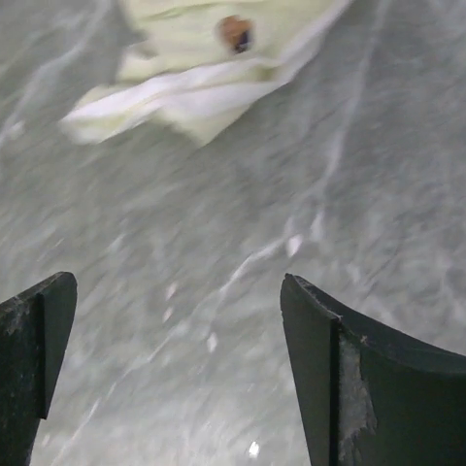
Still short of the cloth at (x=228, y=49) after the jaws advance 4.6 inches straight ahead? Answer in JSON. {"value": true}
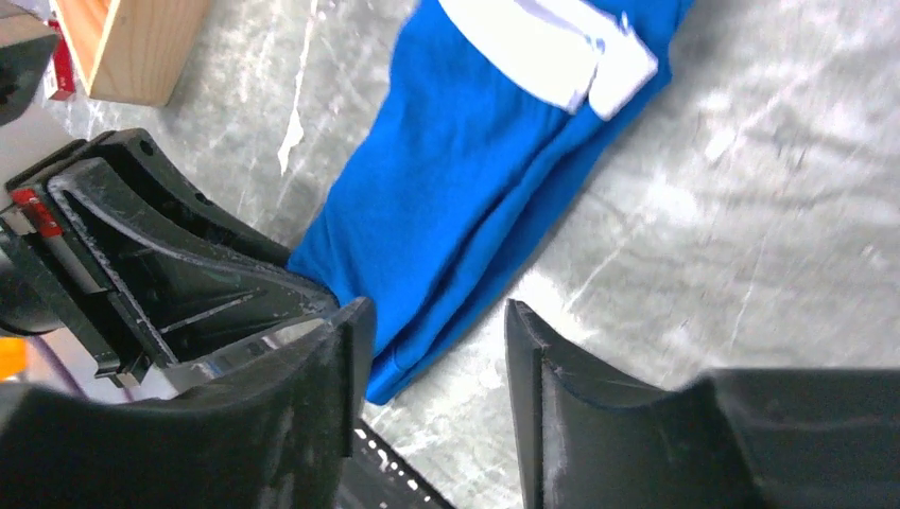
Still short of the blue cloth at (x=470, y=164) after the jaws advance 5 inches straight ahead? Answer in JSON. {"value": false}
